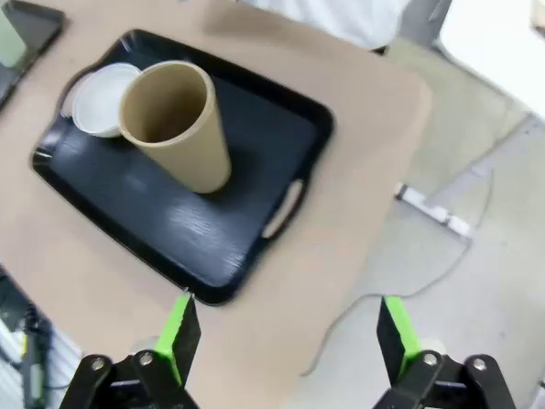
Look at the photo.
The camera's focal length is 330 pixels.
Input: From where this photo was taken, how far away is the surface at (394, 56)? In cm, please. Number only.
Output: 149.9
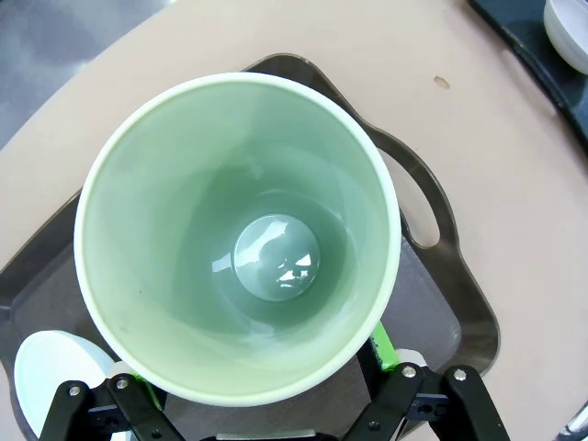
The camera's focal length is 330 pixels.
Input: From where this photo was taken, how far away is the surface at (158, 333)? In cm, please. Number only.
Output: 9.3
